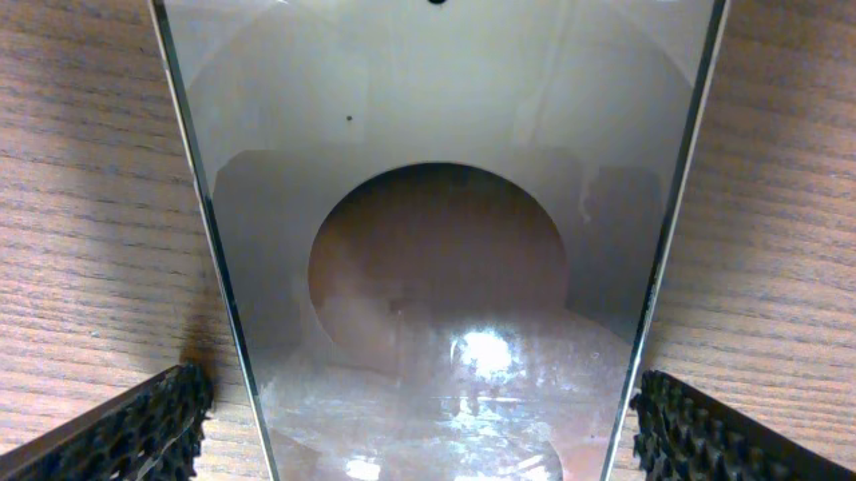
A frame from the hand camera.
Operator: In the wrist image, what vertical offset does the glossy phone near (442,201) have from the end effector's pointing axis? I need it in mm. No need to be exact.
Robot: 45 up
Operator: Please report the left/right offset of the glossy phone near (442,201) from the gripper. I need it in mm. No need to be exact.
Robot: 3 right
